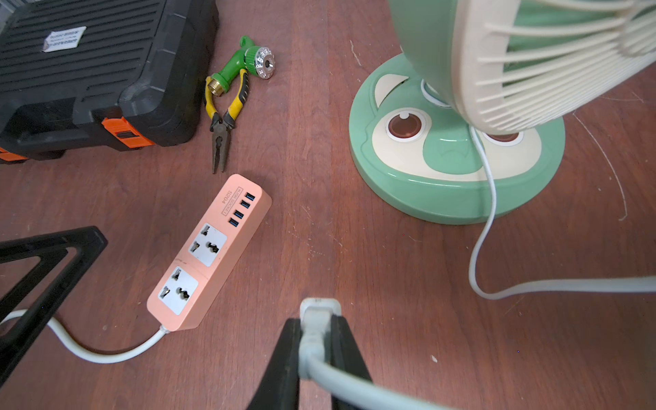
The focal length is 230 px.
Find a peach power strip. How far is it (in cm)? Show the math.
Location: (185, 292)
Endpoints: (187, 240), (231, 270)
Apparent span = √((231 - 187)² + (270 - 240)²) = 53 px
True span ≈ 5.9 cm
Distance = focal length · true span / apparent span = 230 · 5.9 / 53 = 25.6 cm
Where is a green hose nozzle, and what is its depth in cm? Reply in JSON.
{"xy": [254, 57], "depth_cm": 33.9}
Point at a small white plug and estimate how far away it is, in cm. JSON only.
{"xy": [317, 309], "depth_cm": 9.5}
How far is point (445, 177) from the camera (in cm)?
23.1
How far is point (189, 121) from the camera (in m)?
0.33
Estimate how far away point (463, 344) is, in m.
0.21
